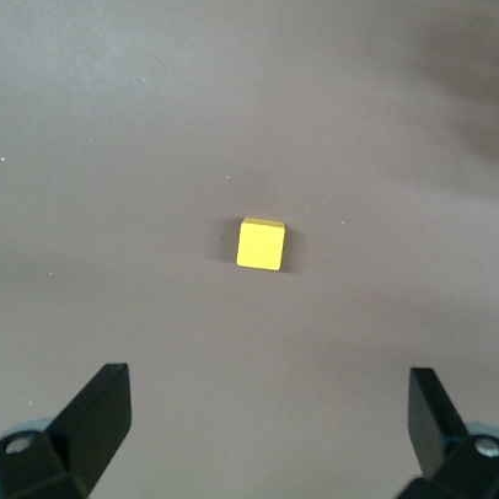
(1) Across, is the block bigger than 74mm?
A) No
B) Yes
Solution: A
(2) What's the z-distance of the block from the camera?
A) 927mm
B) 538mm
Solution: B
